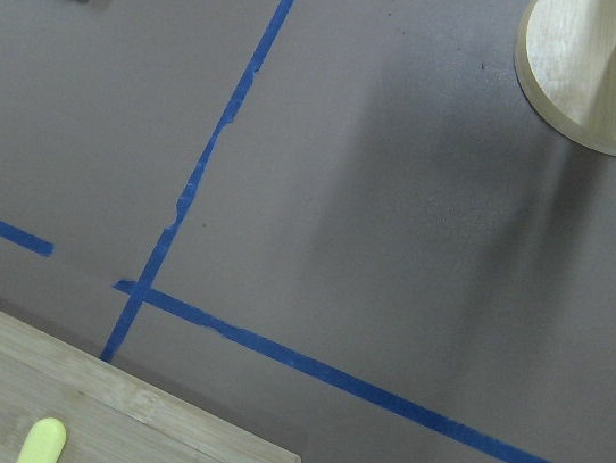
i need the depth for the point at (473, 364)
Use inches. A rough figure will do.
Approx. 13 in
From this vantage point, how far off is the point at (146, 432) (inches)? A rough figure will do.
Approx. 12 in
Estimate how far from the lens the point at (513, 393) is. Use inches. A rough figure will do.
Approx. 12 in
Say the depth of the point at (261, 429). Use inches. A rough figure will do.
Approx. 13 in
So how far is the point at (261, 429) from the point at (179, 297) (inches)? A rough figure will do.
Approx. 4 in
